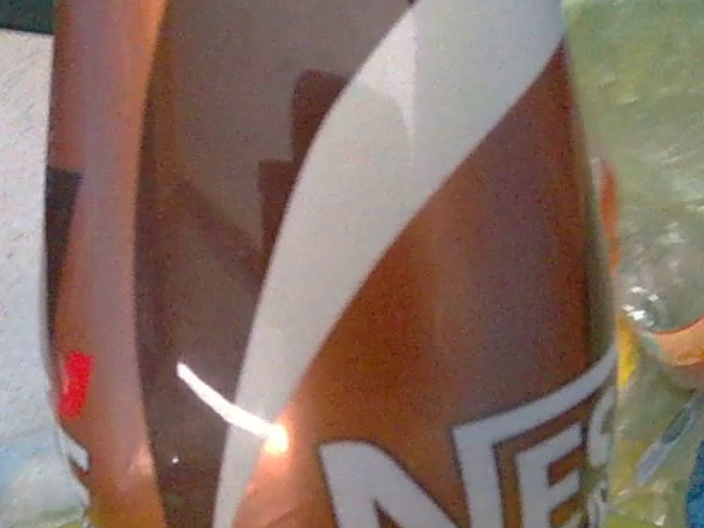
The estimated distance from the glossy brown bottle at pixel (x=317, y=293) to the spot at pixel (x=97, y=109) is 0.025 meters.
The spot at pixel (x=668, y=480) and the glossy brown bottle at pixel (x=317, y=293) differ in depth, and the closer of them is the glossy brown bottle at pixel (x=317, y=293).
The spot at pixel (x=138, y=415) has a depth from the camera of 0.055 meters.
The camera sees the spot at pixel (x=470, y=294) at a depth of 0.057 meters.
The estimated depth of the spot at pixel (x=164, y=312) from the camera is 0.055 meters.
The spot at pixel (x=138, y=415) and the spot at pixel (x=470, y=294) sit about 0.029 meters from each other.
In camera coordinates, the spot at pixel (x=637, y=172) has a depth of 0.339 meters.
In this image, the depth of the spot at pixel (x=97, y=109) is roughly 0.059 meters.
